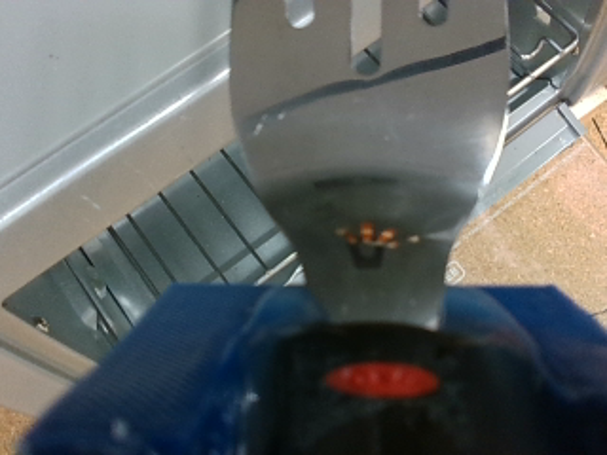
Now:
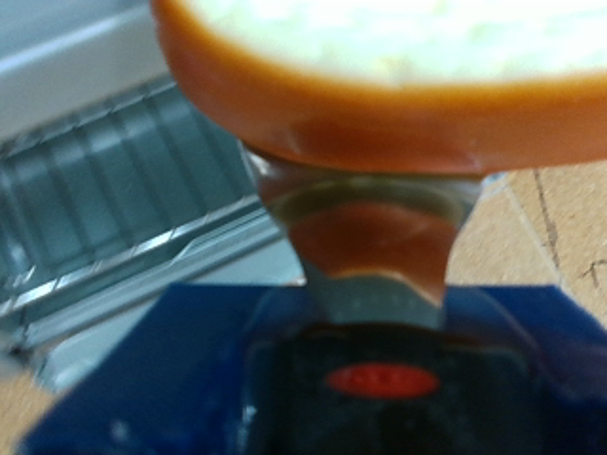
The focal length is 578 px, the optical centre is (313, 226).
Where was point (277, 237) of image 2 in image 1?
hidden
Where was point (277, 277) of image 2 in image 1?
hidden
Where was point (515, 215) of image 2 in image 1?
[590, 171]
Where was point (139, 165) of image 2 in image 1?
[251, 191]
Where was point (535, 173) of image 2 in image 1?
[599, 127]
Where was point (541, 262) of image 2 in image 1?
out of view
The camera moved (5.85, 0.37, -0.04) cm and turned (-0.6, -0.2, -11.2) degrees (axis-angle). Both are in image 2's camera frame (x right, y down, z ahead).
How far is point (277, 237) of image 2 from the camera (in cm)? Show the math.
Match in image 1: hidden, so can't triangulate
Depth by eye ≈ 32.5 cm
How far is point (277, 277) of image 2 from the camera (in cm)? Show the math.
Match in image 1: hidden, so can't triangulate
Depth by eye ≈ 32.6 cm
